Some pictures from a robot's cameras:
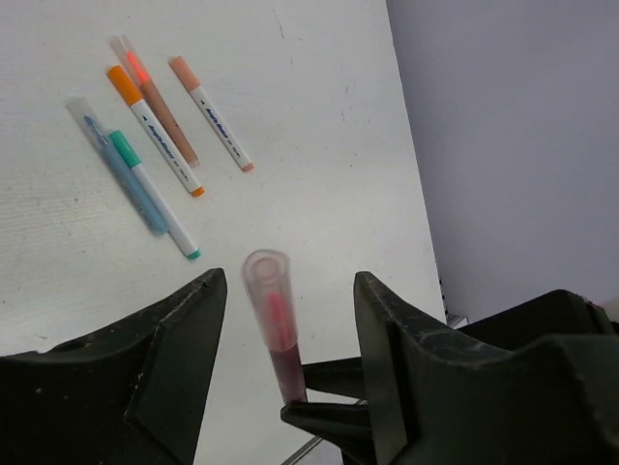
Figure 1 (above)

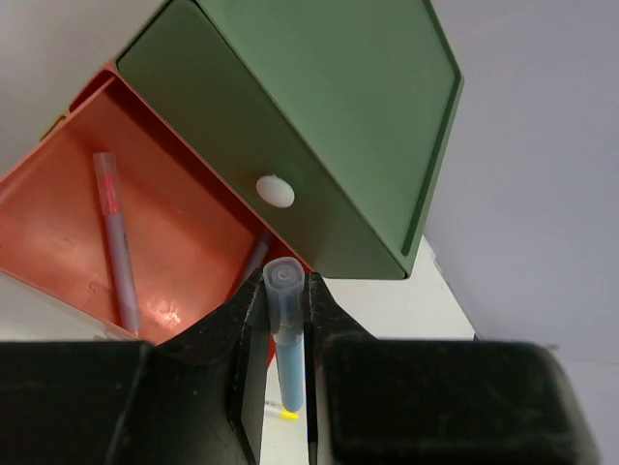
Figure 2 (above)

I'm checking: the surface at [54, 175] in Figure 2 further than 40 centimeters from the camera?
No.
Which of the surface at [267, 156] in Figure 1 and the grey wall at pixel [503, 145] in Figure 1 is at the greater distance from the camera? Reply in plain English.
The grey wall at pixel [503, 145] in Figure 1, I'd say.
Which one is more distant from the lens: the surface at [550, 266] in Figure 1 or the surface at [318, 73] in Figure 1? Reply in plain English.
I'd go with the surface at [550, 266] in Figure 1.
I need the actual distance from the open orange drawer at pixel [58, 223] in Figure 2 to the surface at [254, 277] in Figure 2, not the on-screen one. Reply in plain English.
Just about 15.7 centimeters.
